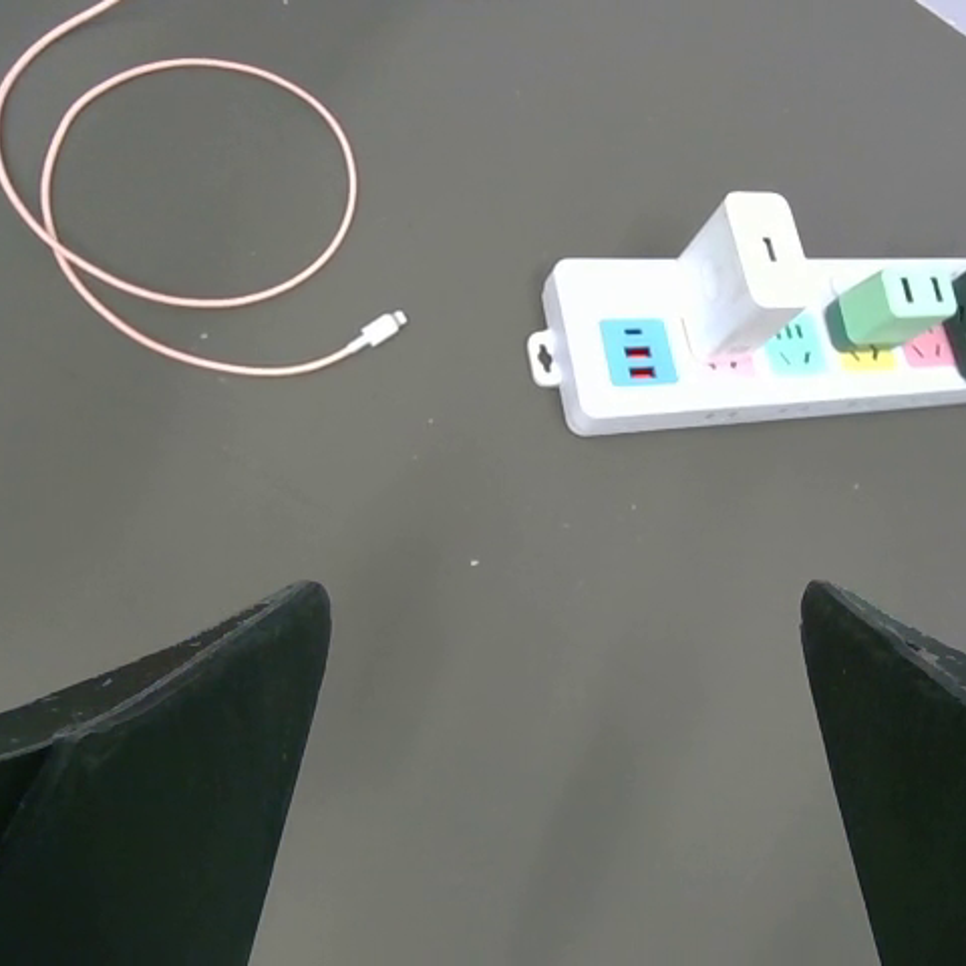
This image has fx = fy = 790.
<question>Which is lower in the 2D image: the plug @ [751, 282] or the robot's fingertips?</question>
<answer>the robot's fingertips</answer>
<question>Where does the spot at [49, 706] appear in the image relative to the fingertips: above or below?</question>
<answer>below</answer>
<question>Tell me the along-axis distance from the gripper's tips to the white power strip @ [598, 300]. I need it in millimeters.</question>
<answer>roughly 218 millimeters</answer>
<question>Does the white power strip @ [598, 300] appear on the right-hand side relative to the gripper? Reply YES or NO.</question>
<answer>YES</answer>
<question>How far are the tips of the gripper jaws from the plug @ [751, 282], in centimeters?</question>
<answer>roughly 21.4 centimeters</answer>
